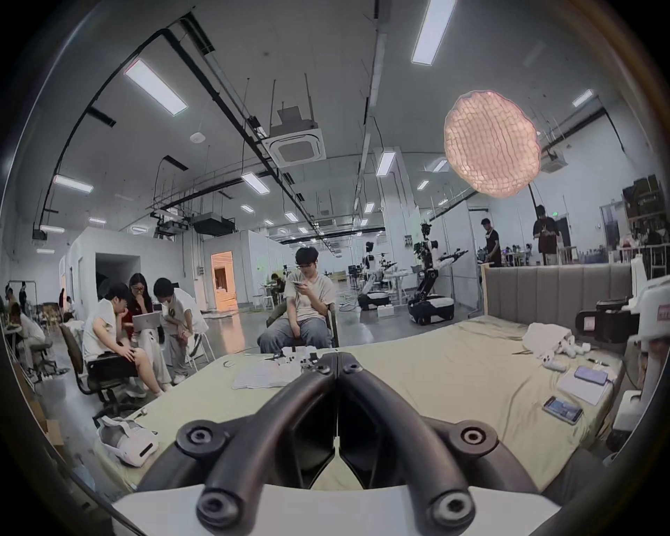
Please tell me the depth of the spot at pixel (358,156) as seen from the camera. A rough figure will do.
Seen from the camera, the spot at pixel (358,156) lies at a depth of 6.3m.

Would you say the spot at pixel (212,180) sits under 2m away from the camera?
No.

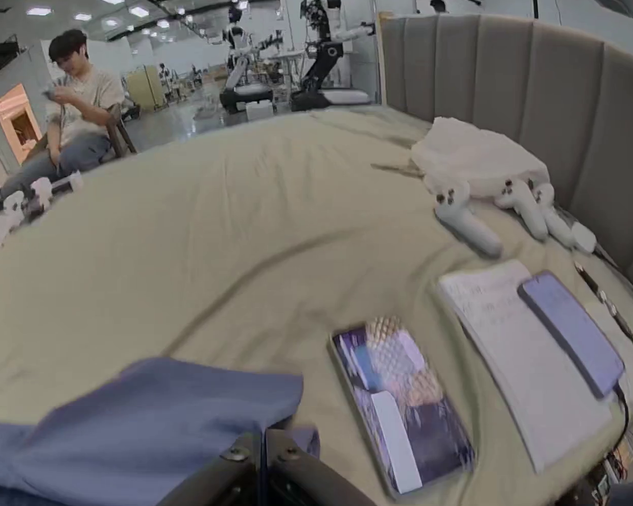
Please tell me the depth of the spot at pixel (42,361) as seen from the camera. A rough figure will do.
Seen from the camera, the spot at pixel (42,361) lies at a depth of 0.2m.

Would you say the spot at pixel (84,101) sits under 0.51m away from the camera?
No.

